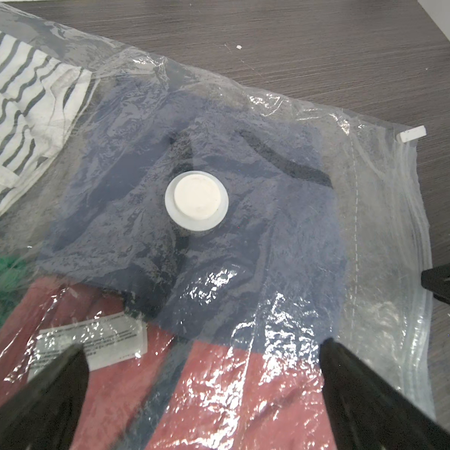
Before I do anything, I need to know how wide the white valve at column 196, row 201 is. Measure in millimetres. 53
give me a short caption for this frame Folded fabrics sealed in a clear vacuum storage bag
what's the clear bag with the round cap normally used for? Compressing and storing clothes or bedding
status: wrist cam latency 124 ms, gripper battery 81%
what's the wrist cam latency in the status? The wrist cam latency is 124 ms.
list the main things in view Clear storage bag, folded fabrics, round white cap, white label, dark wood-look surface, dark gripper fingers
